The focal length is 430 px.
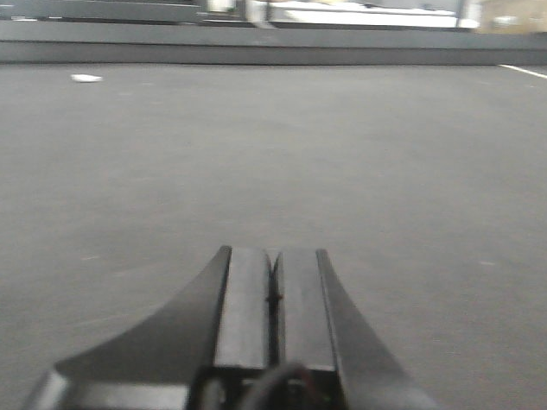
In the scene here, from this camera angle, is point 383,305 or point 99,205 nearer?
point 383,305

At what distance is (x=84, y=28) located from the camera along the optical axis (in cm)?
89.7

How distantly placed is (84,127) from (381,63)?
2.607 ft

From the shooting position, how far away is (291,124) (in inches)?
23.73

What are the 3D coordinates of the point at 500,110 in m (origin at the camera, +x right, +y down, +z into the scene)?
(0.395, -0.166, 0.749)

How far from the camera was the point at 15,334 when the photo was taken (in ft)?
0.826

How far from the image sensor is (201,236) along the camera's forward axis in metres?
0.343

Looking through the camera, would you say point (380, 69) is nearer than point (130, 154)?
No

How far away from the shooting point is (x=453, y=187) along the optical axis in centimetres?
46.3

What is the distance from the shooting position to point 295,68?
0.986 metres

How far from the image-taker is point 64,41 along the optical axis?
2.885 ft

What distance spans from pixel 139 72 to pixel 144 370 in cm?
84.3

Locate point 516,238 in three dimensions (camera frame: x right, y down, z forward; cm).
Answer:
(21.6, 3.0, 39.0)

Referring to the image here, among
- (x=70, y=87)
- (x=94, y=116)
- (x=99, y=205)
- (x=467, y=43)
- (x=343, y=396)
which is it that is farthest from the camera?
(x=467, y=43)

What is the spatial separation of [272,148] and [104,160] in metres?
0.195

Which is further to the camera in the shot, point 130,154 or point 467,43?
point 467,43

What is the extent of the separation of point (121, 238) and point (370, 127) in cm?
41.9

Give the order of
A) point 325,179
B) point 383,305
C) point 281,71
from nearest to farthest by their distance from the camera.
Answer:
point 383,305, point 325,179, point 281,71

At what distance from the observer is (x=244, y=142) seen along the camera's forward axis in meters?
0.531

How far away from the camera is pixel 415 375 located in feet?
0.825

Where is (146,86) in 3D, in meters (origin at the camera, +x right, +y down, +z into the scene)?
(-0.219, -0.205, 0.726)

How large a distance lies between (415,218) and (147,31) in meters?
0.782

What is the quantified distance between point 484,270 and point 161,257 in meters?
0.248
